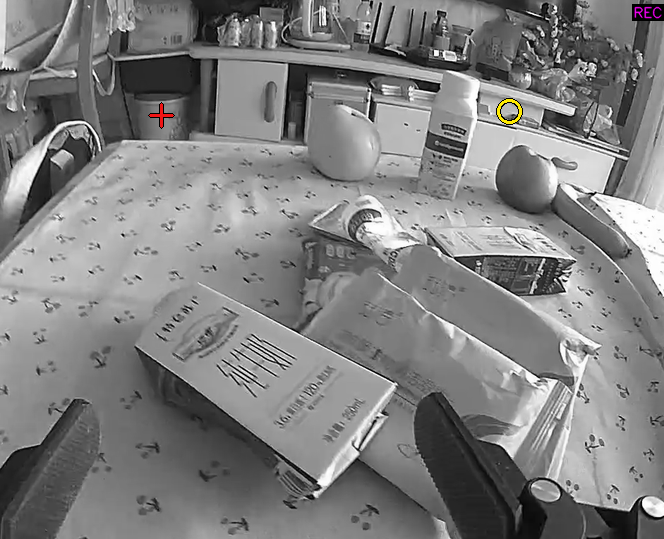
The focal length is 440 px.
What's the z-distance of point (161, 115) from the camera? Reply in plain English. Maybe 1.45 m.
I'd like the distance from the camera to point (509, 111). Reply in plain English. Around 1.49 m.
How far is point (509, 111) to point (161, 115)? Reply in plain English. Estimated: 1.32 m.
